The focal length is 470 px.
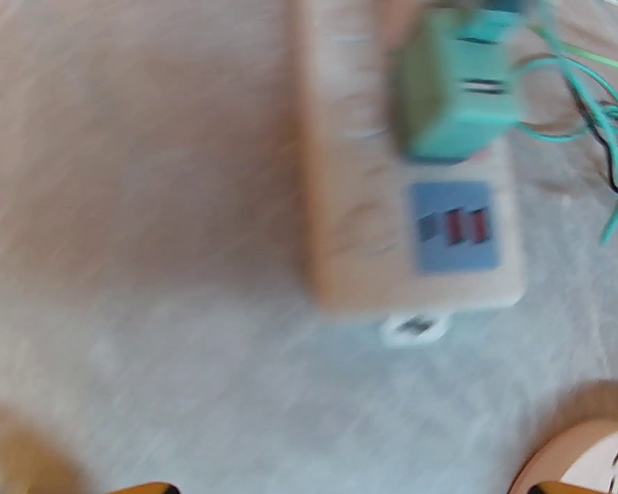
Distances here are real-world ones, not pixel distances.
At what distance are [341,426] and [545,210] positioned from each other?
0.135m

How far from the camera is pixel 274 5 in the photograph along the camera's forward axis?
0.657ft

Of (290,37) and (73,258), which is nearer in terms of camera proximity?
(73,258)

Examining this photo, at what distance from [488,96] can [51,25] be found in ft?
0.690

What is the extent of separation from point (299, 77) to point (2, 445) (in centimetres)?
21.6

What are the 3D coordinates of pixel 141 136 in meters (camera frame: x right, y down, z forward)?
(-0.072, -0.047, 0.186)

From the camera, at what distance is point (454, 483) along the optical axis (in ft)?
0.585

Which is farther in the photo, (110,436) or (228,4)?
(228,4)

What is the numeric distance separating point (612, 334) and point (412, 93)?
0.514 feet

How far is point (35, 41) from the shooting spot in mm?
188

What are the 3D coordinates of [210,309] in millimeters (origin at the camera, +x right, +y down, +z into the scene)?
(-39, 24, 180)

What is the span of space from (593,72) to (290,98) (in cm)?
17.3

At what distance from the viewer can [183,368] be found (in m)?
0.176

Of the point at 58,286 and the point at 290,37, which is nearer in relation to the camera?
the point at 58,286

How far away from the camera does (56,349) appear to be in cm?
17.2

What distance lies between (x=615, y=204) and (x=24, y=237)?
0.943 ft

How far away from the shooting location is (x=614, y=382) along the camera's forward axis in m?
0.191

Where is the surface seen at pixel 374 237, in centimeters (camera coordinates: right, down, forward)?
(2.2, -0.3, 15.7)

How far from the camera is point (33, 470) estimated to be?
163 mm

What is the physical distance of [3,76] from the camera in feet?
0.605

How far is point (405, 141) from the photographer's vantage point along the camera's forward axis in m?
0.160
